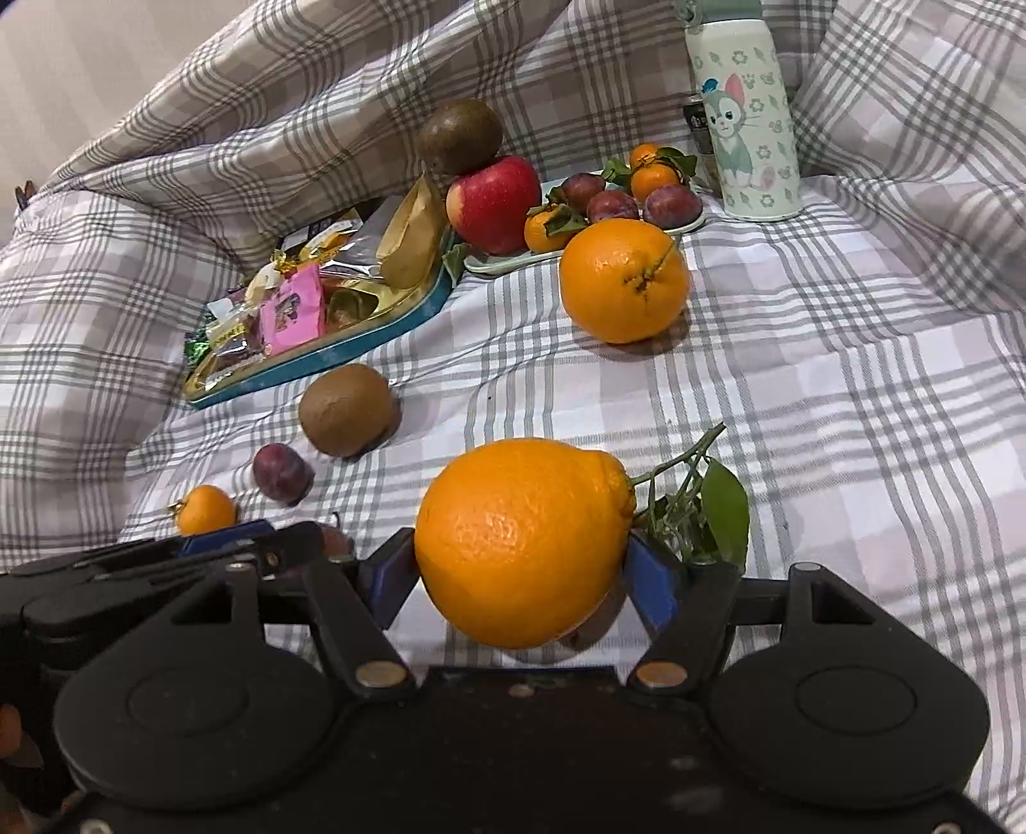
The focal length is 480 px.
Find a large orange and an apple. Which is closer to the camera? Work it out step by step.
Large orange: at (521, 525), depth: about 11.4 cm
Apple: at (489, 201), depth: about 32.1 cm
Depths: 11.4 < 32.1
Closer: large orange
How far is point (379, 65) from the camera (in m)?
0.320
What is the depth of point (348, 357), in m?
0.342
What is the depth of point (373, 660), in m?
0.058
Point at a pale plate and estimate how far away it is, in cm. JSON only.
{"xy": [489, 265], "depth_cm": 36.2}
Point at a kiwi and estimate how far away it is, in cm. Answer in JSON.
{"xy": [461, 137], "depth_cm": 29.9}
